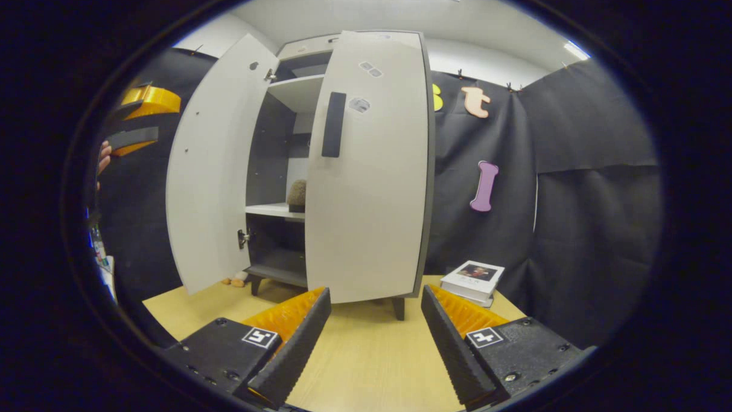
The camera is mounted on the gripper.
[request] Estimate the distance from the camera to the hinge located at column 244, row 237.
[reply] 0.554 metres
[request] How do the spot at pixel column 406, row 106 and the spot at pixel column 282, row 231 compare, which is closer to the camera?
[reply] the spot at pixel column 406, row 106
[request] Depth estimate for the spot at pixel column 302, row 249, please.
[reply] 0.814 metres
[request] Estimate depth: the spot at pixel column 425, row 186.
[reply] 0.491 metres
